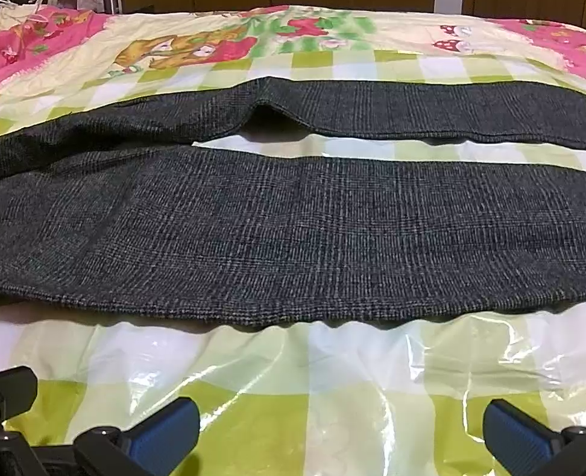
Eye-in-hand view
Point (581, 309) has a depth from the camera of 21.0 cm.
Point (379, 23) has a depth from the camera of 88.4 cm.
Point (80, 325) has a depth from the camera of 20.7 cm.
Point (264, 414) has a depth from the camera of 17.0 cm.
